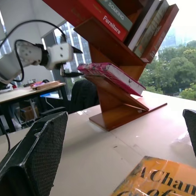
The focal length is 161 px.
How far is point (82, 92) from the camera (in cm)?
102.1
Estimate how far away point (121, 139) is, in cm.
45.9
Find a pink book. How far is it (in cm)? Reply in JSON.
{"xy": [111, 76], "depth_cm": 45.7}
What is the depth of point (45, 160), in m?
0.070
